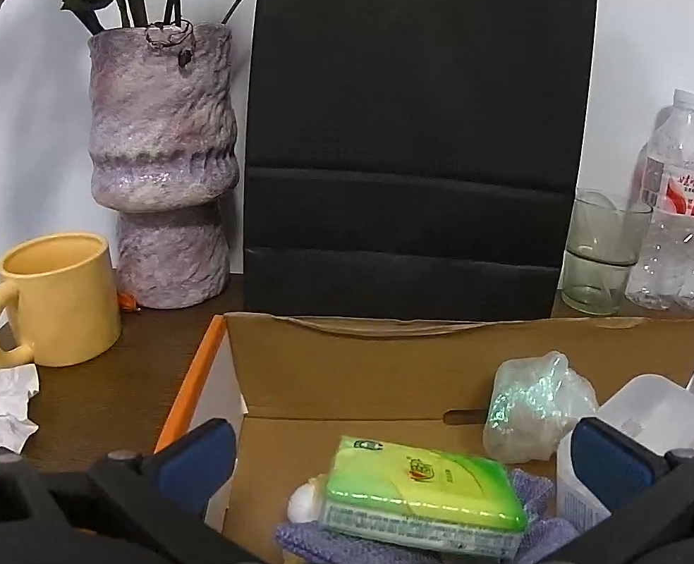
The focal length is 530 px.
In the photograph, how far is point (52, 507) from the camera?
72 millimetres

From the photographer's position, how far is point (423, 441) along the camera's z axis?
300 mm

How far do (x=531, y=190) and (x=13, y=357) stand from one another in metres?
0.407

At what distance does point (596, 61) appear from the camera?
43.8cm

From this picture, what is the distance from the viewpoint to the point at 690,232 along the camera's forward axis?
441mm

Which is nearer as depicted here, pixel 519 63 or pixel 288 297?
pixel 519 63

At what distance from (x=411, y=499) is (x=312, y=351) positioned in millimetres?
153

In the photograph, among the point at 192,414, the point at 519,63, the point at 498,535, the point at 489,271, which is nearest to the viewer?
the point at 498,535

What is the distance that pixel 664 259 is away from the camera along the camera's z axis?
462 millimetres

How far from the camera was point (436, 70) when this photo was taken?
356 millimetres

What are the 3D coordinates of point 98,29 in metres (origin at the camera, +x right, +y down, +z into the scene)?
(-0.208, -0.204, 0.362)

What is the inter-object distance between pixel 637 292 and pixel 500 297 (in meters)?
0.190

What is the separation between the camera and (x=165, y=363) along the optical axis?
0.373m

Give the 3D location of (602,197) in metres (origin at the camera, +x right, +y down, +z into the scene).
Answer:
(0.260, -0.089, 0.491)

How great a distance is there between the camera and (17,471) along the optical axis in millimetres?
79

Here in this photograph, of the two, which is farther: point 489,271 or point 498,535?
point 489,271

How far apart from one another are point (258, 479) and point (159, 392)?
0.111 meters

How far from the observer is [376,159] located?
383 mm

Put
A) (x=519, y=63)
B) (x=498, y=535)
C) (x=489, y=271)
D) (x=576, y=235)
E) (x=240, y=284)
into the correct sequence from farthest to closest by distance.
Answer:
(x=240, y=284), (x=576, y=235), (x=489, y=271), (x=519, y=63), (x=498, y=535)

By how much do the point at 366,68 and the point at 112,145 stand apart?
205 mm

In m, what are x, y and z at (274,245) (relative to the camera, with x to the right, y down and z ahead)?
(-0.057, -0.028, 0.409)

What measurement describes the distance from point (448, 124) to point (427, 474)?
274 millimetres
